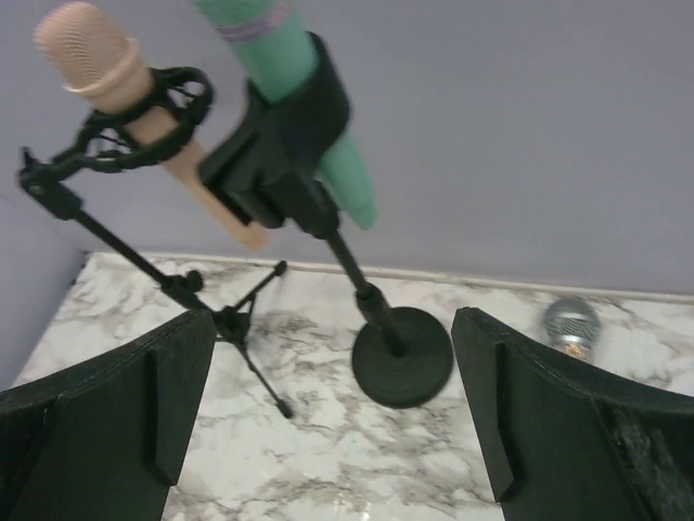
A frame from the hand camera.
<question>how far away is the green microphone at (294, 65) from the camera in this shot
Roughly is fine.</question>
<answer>roughly 8 inches</answer>
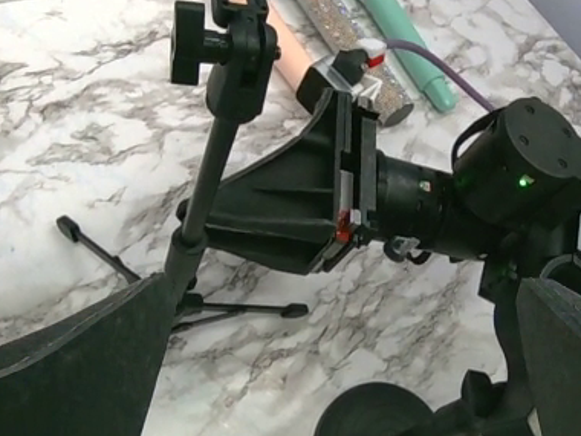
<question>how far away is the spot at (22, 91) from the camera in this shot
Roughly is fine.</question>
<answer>roughly 21 inches</answer>
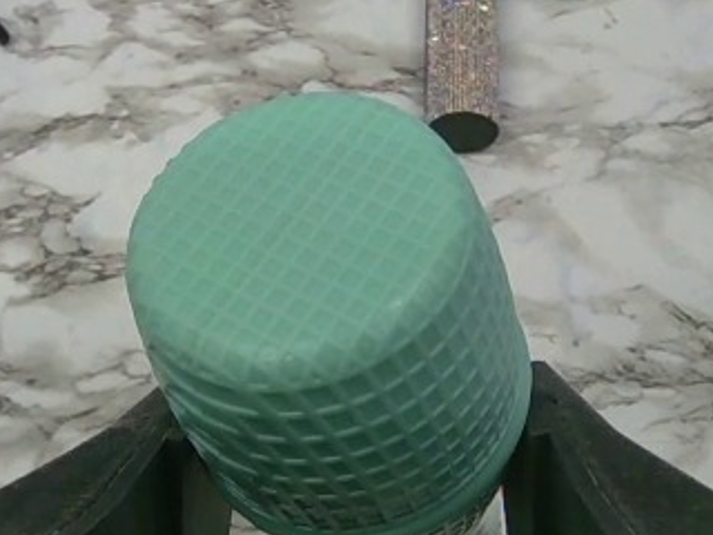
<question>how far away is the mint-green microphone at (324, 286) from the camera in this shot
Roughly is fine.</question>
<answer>roughly 3 inches</answer>
